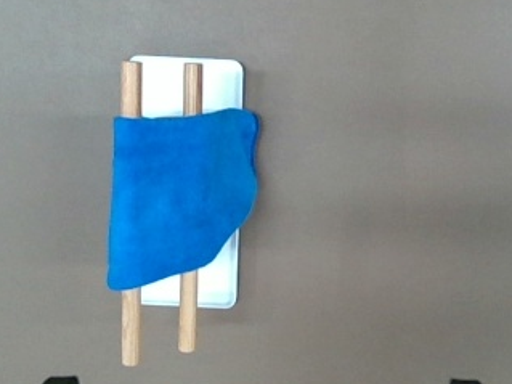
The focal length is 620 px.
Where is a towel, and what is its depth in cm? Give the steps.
Location: (182, 167)
Endpoints: (181, 272), (185, 118)
Apparent span = √((185 − 181)² + (272 − 118)²) = 154 px
Actual span ≈ 12.0 cm
Depth = focal length × actual span / apparent span = 620 × 12.0 / 154 = 48.3 cm
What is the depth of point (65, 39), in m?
0.577
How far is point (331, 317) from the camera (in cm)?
62.8
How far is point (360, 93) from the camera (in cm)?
58.8
